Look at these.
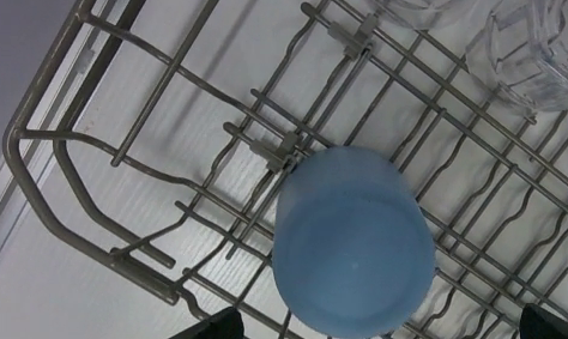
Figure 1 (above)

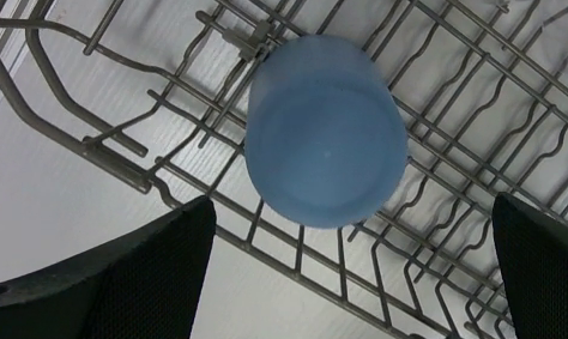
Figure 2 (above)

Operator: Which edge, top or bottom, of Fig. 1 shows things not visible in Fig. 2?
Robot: Top
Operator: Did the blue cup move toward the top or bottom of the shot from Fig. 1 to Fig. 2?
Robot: Top
